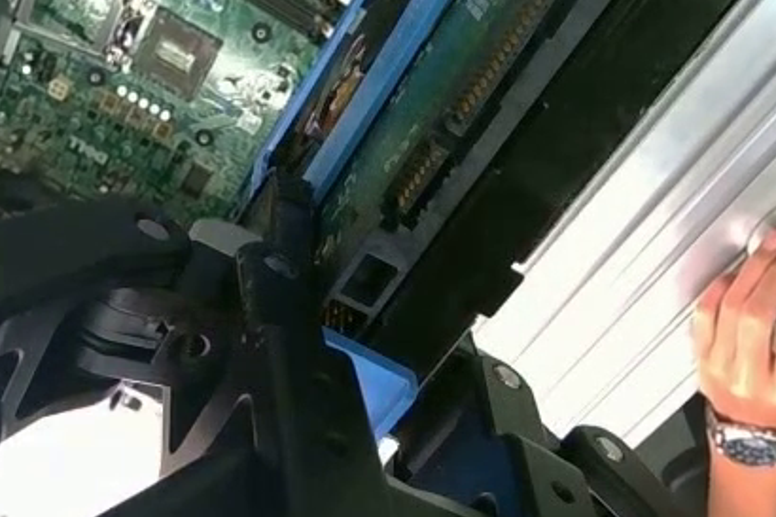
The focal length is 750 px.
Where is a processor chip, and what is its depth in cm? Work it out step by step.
Location: (178, 53)
Endpoints: (144, 37), (207, 72)
Apparent span = √((207 - 144)² + (72 - 37)²) = 72 px
True span ≈ 4.1 cm
Depth = focal length × true span / apparent span = 750 × 4.1 / 72 = 42.7 cm
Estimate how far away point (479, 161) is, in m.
0.11
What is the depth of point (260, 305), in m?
0.11
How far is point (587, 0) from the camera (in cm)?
9.9
